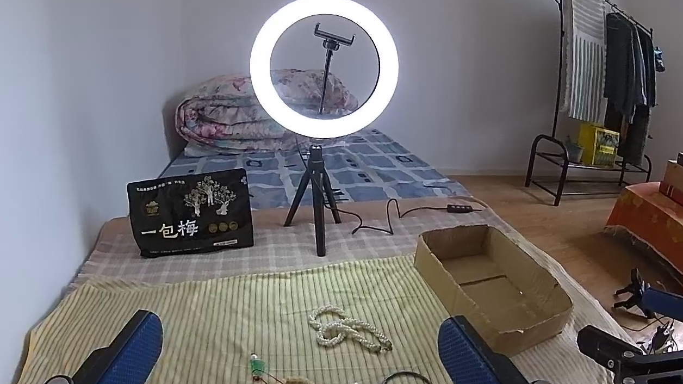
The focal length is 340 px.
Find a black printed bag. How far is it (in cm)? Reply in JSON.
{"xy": [191, 212], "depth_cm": 61.4}
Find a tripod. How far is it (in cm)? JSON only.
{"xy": [315, 170], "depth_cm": 63.5}
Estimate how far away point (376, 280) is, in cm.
54.0
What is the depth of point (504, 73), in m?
1.742
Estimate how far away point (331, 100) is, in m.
1.258
